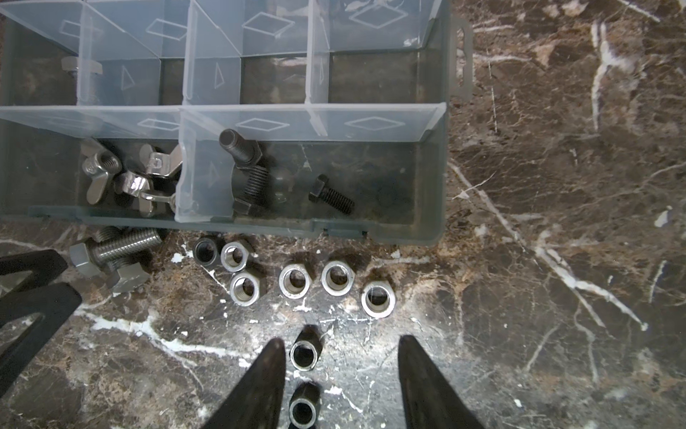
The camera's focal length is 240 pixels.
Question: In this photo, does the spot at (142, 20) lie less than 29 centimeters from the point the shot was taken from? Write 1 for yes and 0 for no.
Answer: 1

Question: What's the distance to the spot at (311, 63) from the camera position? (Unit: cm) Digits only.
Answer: 13.0

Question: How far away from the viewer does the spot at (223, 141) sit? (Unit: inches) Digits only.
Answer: 6.2

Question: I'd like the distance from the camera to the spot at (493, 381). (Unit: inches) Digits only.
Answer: 6.6

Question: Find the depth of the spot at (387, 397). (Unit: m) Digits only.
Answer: 0.176

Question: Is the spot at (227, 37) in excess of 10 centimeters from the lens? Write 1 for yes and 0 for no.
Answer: 1

